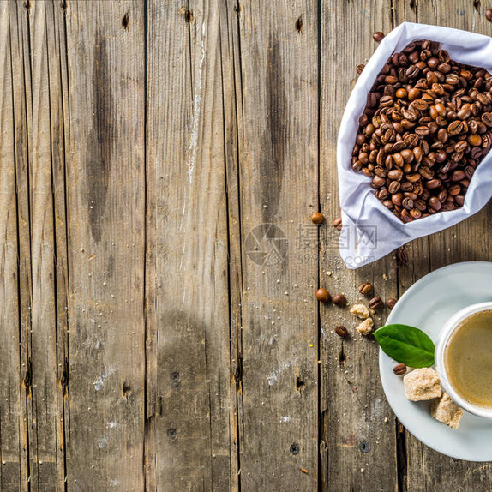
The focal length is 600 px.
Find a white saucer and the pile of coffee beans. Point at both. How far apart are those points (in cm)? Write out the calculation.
White saucer: pixel (432, 318), depth: about 44.0 cm
Pile of coffee beans: pixel (429, 130), depth: about 42.7 cm
Gap across the image: about 13.5 cm
Depth gap = 44.0 - 42.7 = 1.3 cm
Distance = sqrt(gap across the image^2 + depth gap^2) = sqrt(13.5^2 + 1.3^2) = 13.6 cm
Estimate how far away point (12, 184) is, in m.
0.495
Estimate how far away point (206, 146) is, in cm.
48.5
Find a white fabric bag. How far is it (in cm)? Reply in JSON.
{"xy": [487, 177], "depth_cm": 43.1}
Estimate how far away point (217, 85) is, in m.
0.484
